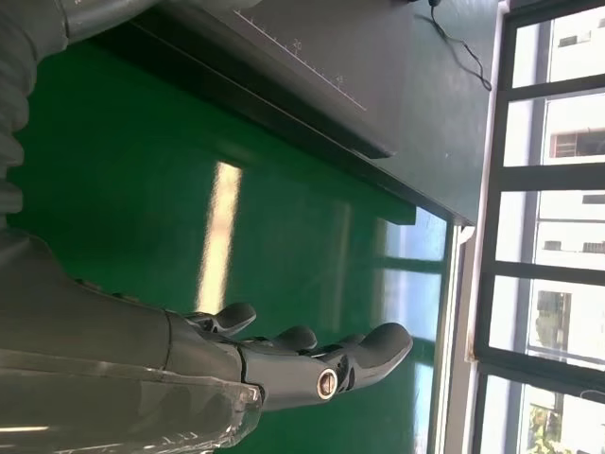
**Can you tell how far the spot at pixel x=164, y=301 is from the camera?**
310 mm.

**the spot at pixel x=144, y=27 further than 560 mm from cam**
No.

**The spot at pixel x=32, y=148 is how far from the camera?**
239 mm.

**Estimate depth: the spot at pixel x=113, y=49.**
268 mm.

